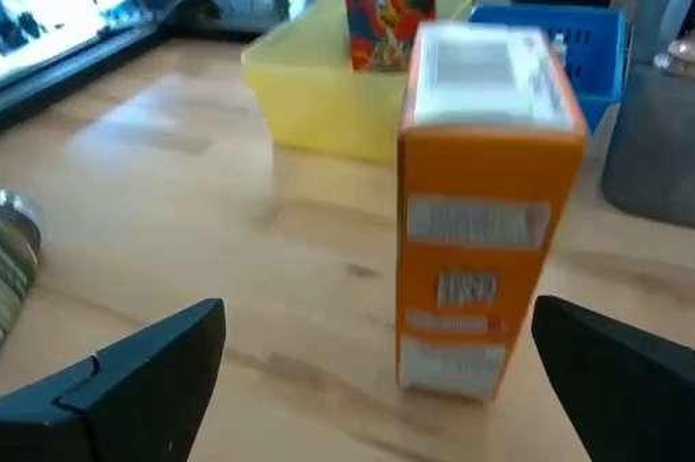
- To look directly at the blue tray @ (591, 26), should a person facing the camera head-on turn right or left?
- left
- Is the orange box @ (493, 125) closer to the image's left edge than to its right edge?
- no
